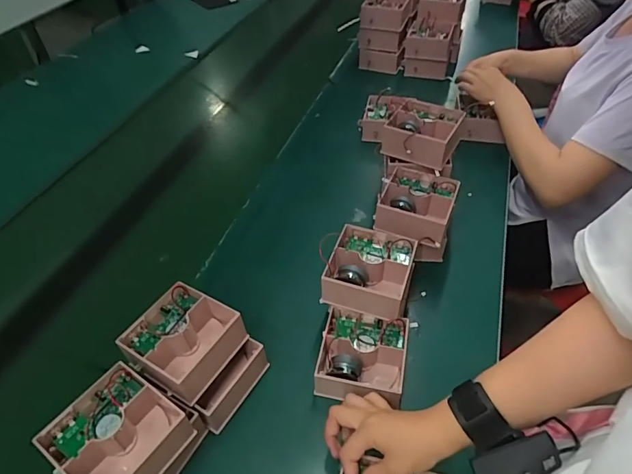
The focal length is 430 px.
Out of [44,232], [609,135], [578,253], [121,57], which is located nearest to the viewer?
[578,253]

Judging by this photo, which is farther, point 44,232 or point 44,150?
point 44,150

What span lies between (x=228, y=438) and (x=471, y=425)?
26.9cm

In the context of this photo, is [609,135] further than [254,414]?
Yes

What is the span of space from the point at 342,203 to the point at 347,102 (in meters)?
0.291

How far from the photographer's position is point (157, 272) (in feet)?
2.239

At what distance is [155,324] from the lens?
0.504m

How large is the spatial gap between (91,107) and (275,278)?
90.1 cm

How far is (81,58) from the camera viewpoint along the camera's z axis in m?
1.247

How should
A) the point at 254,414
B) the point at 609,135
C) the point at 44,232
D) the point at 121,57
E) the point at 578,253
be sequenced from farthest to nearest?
1. the point at 121,57
2. the point at 44,232
3. the point at 609,135
4. the point at 254,414
5. the point at 578,253

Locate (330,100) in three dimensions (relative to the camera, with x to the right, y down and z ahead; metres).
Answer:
(0.033, -0.313, 0.988)

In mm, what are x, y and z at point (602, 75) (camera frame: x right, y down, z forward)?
(448, -252, 675)

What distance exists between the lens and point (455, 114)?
679 millimetres

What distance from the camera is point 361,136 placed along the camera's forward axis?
2.921 feet

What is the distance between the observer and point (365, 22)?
1.006 meters

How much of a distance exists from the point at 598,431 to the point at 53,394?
62.3 cm

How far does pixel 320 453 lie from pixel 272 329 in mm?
177

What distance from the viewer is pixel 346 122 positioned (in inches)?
36.67

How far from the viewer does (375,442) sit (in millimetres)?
399

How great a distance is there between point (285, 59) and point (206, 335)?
2.728 ft

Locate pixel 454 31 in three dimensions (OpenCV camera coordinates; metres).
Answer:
(0.323, -0.479, 1.005)

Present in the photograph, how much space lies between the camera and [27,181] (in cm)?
129.0
